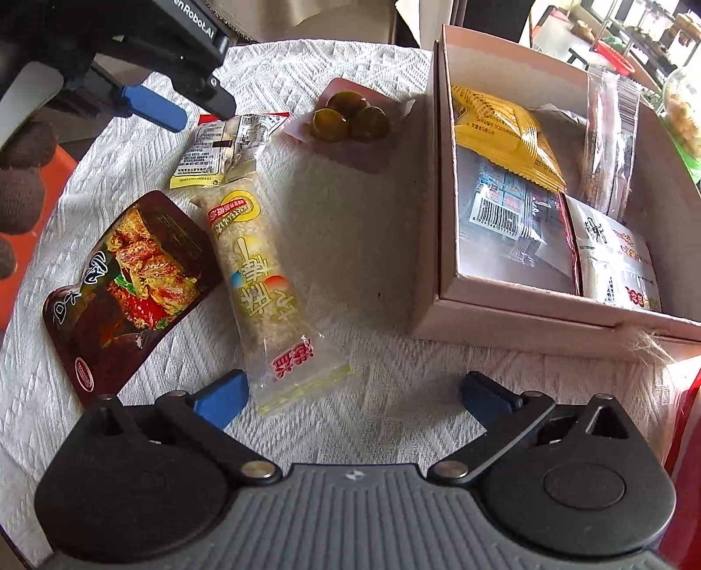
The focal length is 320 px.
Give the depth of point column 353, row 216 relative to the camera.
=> 17.6 centimetres
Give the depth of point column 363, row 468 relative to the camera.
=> 5.8 centimetres
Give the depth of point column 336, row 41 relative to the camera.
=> 25.0 centimetres
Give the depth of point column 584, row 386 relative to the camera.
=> 14.1 centimetres
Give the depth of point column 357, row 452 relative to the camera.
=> 13.4 centimetres
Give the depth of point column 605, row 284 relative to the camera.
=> 13.1 centimetres
